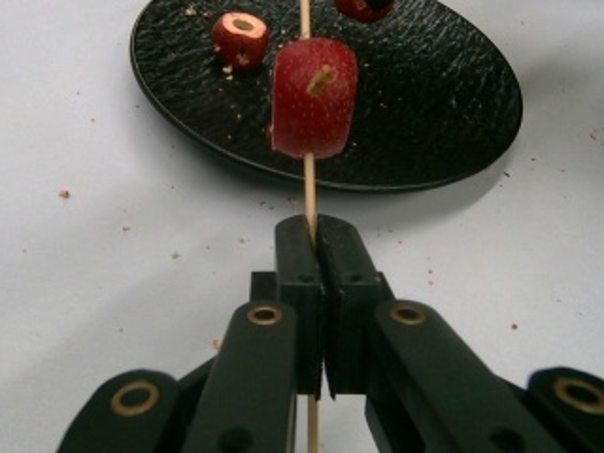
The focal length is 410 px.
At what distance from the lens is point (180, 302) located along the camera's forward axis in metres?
0.146

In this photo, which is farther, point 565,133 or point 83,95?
point 565,133

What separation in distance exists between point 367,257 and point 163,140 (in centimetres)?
14.2

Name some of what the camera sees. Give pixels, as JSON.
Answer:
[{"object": "bare skewer", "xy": [306, 185]}]

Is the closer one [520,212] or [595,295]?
[595,295]

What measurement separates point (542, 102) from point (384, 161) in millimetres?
147

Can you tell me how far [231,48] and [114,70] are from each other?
69 mm

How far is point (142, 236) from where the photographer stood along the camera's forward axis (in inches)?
6.28

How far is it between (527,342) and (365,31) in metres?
0.203

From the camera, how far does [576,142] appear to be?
0.807 ft

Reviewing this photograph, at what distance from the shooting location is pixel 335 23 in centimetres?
26.5

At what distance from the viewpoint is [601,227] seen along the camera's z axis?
20.6 cm

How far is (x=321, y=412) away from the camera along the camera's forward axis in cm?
13.0

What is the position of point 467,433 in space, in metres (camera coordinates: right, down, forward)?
(0.019, 0.024, 0.049)

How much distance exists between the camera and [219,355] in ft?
0.202

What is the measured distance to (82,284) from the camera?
144 mm

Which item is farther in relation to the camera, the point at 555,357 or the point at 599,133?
the point at 599,133

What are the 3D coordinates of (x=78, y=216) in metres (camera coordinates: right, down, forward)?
(-0.091, -0.004, 0.160)
